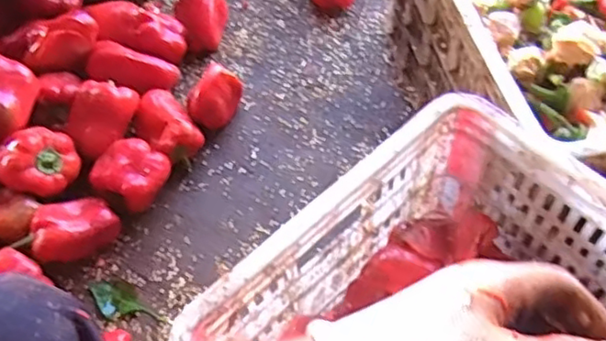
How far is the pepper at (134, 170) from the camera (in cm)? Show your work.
Opposite edges: (99, 156), (157, 194)
Physical size: about 9.3 cm
Size in the image = sqrt((157 - 99)^2 + (194 - 156)^2) = 69 px
Focal length: about 630 px
Depth = focal length * physical size / size in the image = 630 * 9.3 / 69 = 84.9 cm
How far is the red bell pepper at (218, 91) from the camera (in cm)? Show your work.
Opposite edges: (233, 72), (197, 124)
Physical size: about 9.0 cm
Size in the image = sqrt((233 - 197)^2 + (124 - 72)^2) = 63 px
Depth = focal length * physical size / size in the image = 630 * 9.0 / 63 = 90.0 cm
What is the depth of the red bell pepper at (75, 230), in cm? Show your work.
Opposite edges: (31, 243), (121, 227)
Physical size: about 11.8 cm
Size in the image = sqrt((121 - 31)^2 + (243 - 227)^2) = 91 px
Depth = focal length * physical size / size in the image = 630 * 11.8 / 91 = 81.7 cm
